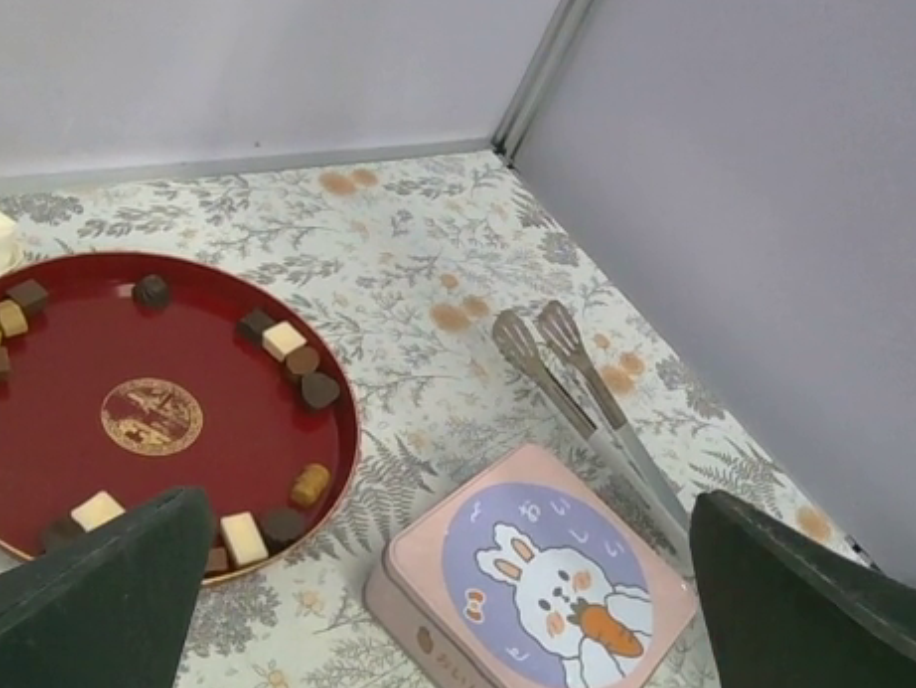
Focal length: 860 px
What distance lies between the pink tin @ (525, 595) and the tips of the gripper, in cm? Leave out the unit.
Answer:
45.0
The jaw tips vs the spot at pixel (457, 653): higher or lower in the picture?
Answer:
higher
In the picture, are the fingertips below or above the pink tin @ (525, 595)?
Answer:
above
